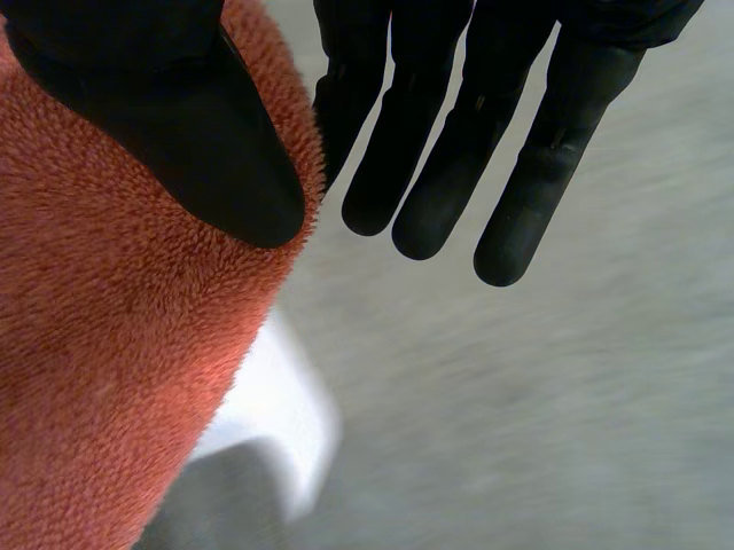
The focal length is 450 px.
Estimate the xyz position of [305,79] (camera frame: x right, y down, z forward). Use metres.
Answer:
(-0.075, -0.251, 0.589)

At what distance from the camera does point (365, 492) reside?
0.744 metres

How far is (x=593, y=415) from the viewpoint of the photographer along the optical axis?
2.063ft

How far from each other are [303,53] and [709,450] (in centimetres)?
75.9

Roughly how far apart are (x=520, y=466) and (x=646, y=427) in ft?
0.598

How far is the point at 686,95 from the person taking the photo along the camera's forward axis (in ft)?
1.665

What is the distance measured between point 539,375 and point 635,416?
141mm

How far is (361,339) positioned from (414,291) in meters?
0.110

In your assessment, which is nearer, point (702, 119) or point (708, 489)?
point (702, 119)

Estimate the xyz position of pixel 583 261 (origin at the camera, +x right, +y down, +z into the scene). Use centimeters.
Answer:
(28.2, -1.2, 57.8)

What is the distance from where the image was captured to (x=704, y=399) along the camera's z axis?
1.940ft

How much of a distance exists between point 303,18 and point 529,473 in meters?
0.711

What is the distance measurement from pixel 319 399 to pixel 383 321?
0.156 meters

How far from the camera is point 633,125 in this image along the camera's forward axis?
1.724ft

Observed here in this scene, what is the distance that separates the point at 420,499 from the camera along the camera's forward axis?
72.5 cm

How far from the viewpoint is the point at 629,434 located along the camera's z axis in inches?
24.63

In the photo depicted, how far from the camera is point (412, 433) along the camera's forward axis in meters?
0.696

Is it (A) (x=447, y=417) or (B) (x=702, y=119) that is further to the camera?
(A) (x=447, y=417)

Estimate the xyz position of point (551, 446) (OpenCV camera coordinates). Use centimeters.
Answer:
(27.4, 25.5, 65.4)

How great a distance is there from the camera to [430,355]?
2.150 ft
